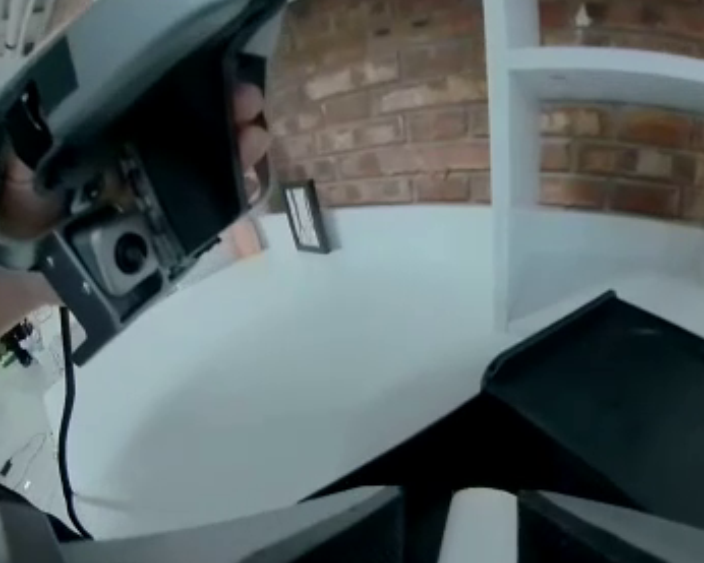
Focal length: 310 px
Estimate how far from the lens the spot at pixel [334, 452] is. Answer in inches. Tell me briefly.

About 8.8 inches from the camera.

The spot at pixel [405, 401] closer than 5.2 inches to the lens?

No.

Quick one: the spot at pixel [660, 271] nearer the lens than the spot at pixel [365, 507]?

No.

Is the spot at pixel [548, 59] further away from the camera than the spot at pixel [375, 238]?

No.

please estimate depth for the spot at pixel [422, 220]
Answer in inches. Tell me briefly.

Roughly 22.1 inches from the viewpoint.

